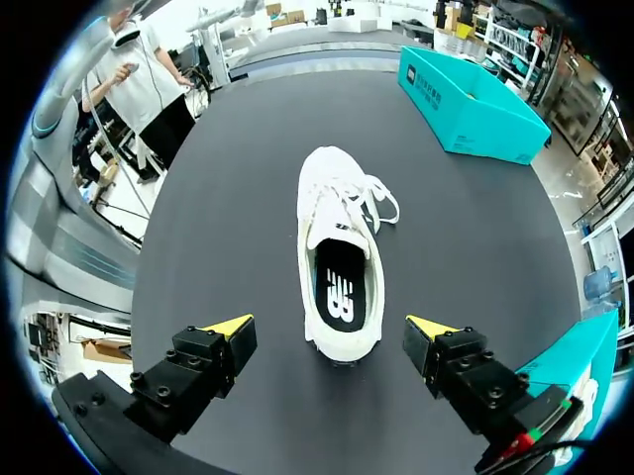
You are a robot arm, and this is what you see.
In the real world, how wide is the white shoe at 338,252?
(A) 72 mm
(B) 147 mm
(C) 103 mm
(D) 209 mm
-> A
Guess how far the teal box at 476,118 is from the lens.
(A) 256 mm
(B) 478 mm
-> A
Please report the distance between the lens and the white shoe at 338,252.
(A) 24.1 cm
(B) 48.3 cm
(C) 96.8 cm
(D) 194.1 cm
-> A
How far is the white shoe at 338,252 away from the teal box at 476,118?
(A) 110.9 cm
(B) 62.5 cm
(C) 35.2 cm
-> C
